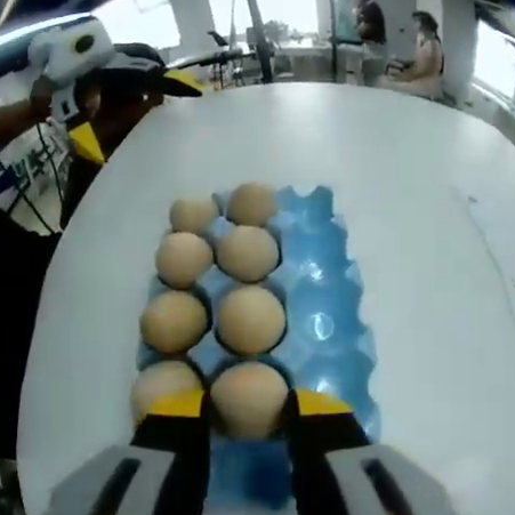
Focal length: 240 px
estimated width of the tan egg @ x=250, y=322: 4 cm
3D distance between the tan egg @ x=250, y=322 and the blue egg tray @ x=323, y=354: 5 cm
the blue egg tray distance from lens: 13 cm
